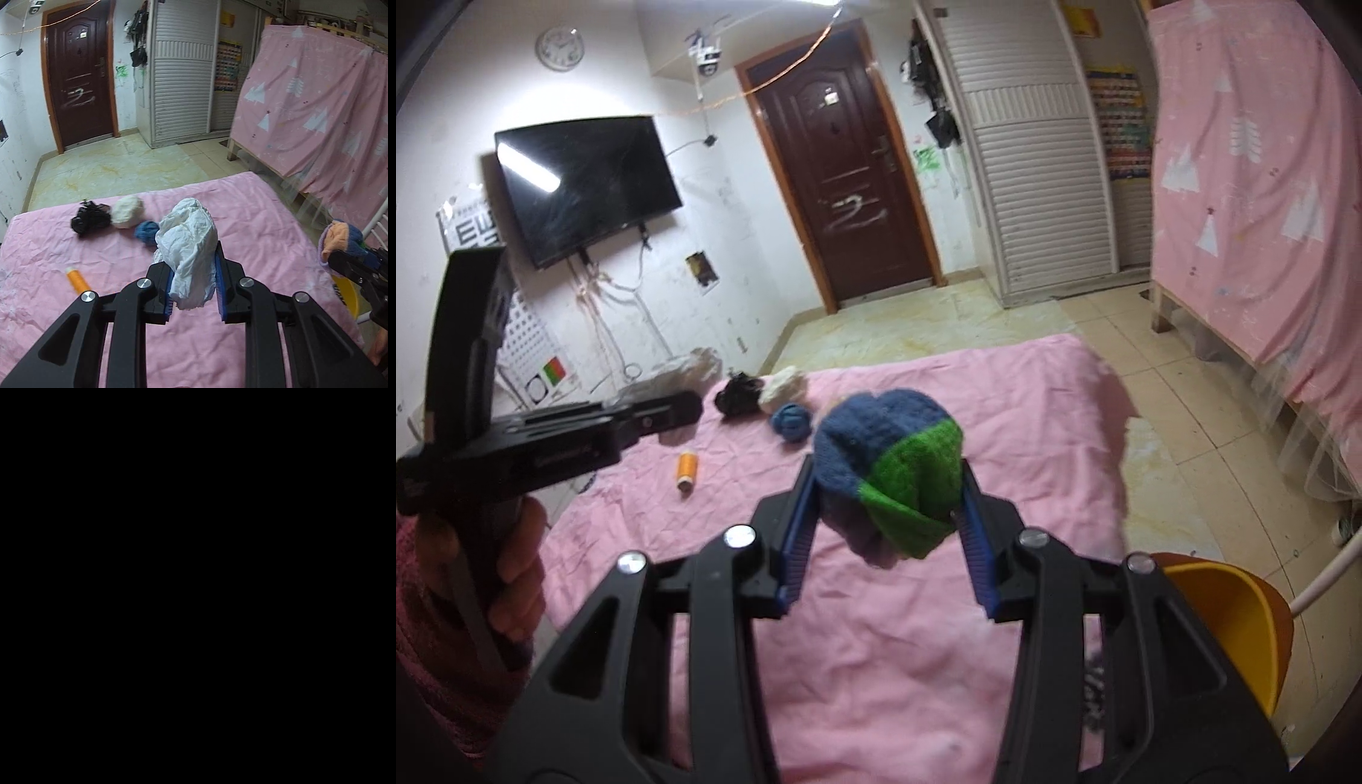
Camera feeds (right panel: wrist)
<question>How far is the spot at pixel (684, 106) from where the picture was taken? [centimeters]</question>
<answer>156.2 cm</answer>
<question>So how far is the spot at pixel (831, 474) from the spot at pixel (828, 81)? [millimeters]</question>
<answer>2674 mm</answer>
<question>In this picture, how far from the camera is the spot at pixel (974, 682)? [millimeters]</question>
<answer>128 mm</answer>
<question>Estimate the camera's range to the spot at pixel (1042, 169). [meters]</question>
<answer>1.568 m</answer>
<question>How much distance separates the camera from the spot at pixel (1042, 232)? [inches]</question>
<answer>69.2 in</answer>
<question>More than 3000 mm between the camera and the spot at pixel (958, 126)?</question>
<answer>nope</answer>
